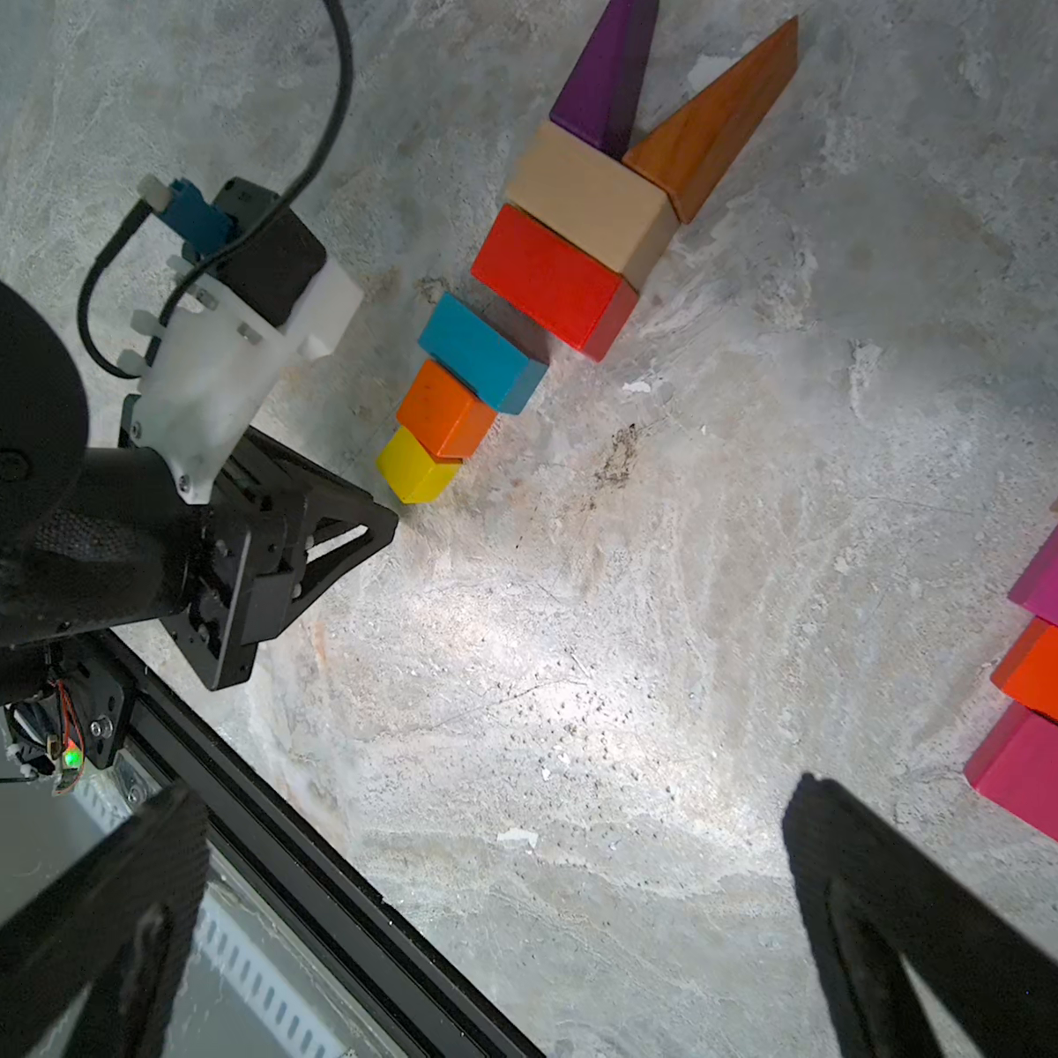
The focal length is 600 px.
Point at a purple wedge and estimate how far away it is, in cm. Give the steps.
Location: (607, 74)
Edges: (582, 52), (643, 83)
Size in pixels = √((643 − 582)² + (83 − 52)²) = 68 px
Real size ≈ 2.7 cm
Distance from the camera = focal length × real size / size in pixels = 600 × 2.7 / 68 = 23.8 cm
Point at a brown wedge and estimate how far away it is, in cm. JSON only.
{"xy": [714, 120], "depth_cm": 21.0}
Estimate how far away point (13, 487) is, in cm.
11.9
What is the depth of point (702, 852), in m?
0.242
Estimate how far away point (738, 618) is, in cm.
23.3
